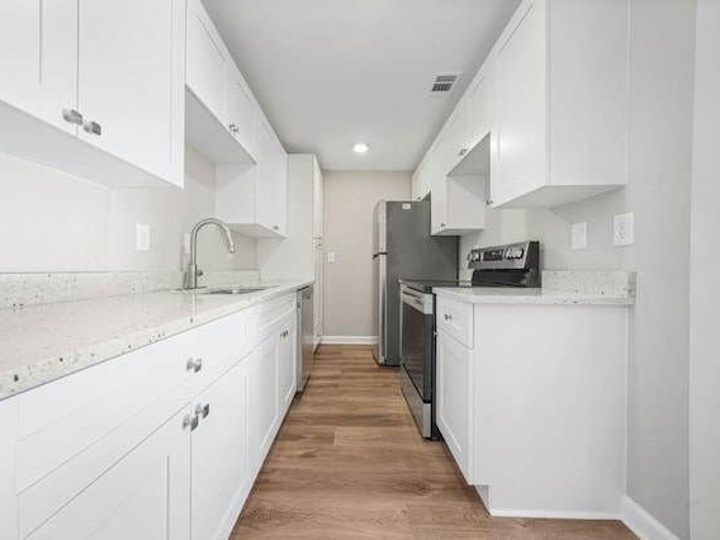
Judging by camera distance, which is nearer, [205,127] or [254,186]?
[205,127]

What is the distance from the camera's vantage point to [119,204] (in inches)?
55.6

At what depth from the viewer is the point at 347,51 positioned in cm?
201

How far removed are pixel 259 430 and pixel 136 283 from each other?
816 mm

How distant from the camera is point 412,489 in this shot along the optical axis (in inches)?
59.4

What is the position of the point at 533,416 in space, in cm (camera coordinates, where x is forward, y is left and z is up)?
(136, -66, -56)

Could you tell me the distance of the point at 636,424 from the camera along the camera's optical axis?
1.30 m

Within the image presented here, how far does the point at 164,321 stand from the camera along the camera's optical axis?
0.75m

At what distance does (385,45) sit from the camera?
1959 millimetres

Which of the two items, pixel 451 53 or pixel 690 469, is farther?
pixel 451 53

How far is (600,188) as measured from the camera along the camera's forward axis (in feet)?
4.63

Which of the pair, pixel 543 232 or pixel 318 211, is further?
pixel 318 211

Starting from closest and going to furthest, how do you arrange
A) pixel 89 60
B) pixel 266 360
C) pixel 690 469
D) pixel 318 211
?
pixel 89 60
pixel 690 469
pixel 266 360
pixel 318 211

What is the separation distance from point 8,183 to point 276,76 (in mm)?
1725

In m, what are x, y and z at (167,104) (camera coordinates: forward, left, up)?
(1.21, 0.68, 0.58)

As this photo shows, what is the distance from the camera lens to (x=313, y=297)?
345cm

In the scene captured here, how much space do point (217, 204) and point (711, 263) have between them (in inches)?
98.8

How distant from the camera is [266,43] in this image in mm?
1944

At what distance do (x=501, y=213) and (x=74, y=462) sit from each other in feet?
8.39

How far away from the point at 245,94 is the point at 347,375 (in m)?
2.33

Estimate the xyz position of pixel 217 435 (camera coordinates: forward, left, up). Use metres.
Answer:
(1.01, 0.42, -0.49)

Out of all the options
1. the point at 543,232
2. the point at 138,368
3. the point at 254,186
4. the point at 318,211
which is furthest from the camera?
the point at 318,211

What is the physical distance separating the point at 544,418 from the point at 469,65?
2.01 m
